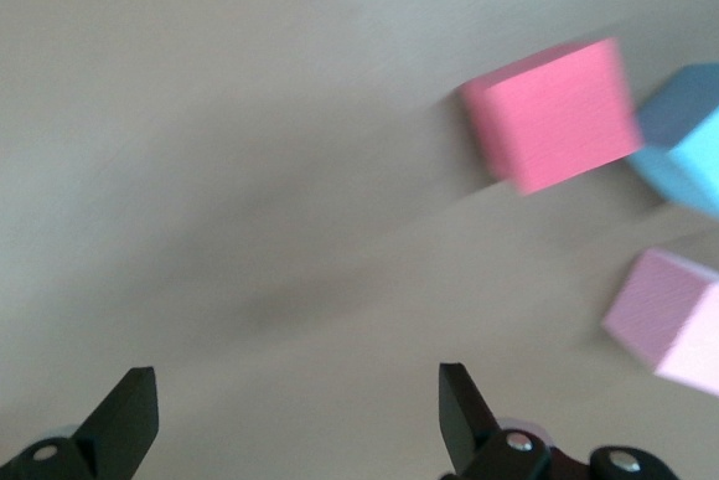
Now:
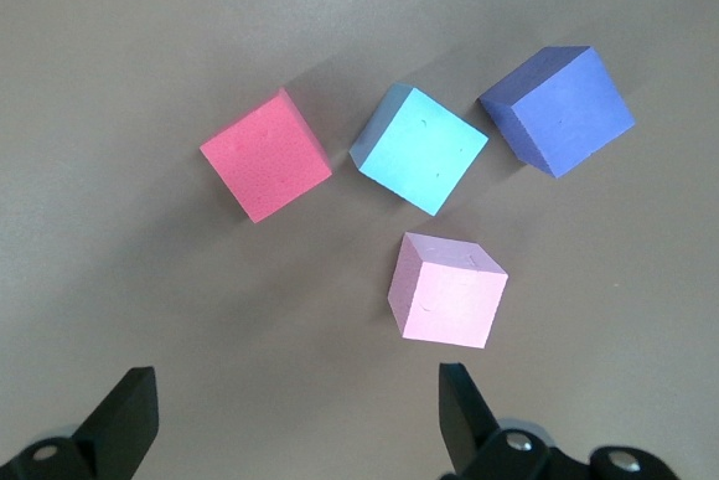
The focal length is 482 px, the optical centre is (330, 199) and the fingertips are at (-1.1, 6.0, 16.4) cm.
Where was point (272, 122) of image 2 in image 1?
[583, 73]
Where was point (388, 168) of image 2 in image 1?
[708, 156]
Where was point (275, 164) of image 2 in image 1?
[573, 125]
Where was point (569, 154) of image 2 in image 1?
out of view
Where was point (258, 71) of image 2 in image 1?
[532, 21]
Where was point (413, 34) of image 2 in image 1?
out of view
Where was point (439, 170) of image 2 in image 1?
out of view
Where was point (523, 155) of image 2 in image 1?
out of view
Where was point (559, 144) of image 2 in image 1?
out of view
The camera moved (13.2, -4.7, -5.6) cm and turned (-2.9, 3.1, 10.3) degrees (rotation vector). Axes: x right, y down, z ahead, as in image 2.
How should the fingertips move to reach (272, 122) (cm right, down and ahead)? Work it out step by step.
Match in image 1: (583, 73)
Lens distortion: small
Corrected for the turn = (583, 73) rotated by (2.9, -3.1, -10.3) degrees = (526, 9)
Disparity in x = 526 - 272 = 254 px
Pixels from centre = 526 - 330 = 196 px
Depth = (focal length × move right - pixels from centre × move ahead) / disparity = (482 × 13.2 - 196 × (-5.6)) / 254 = (6362.4 - (-1097.6)) / 254 = 7460 / 254 = 29.4 cm
Right of the camera = (x - centre x) × depth / focal length = (272 - 330) × 29.4 / 482 = -3.5 cm
Down from the camera = (y - centre y) × depth / focal length = (122 - 199) × 29.4 / 482 = -4.7 cm
Offset = (right, down, depth) - fingertips = (-3.5, -4.7, 29.4) - (-1.1, 6.0, 16.4) = (-2.4, -10.7, 13.0) cm
Between the fingers? no
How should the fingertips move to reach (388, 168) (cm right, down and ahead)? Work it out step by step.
Match in image 1: (708, 156)
Lens distortion: small
Corrected for the turn = (708, 156) rotated by (2.9, -3.1, -10.3) degrees = (656, 71)
Disparity in x = 656 - 388 = 268 px
Pixels from centre = 656 - 330 = 326 px
Depth = (focal length × move right - pixels from centre × move ahead) / disparity = (482 × 13.2 - 326 × (-5.6)) / 268 = (6362.4 - (-1825.6)) / 268 = 8188 / 268 = 30.6 cm
Right of the camera = (x - centre x) × depth / focal length = (388 - 330) × 30.6 / 482 = 3.7 cm
Down from the camera = (y - centre y) × depth / focal length = (168 - 199) × 30.6 / 482 = -2.0 cm
Offset = (right, down, depth) - fingertips = (3.7, -2.0, 30.6) - (-1.1, 6.0, 16.4) = (4.8, -8.0, 14.2) cm
Between the fingers? no
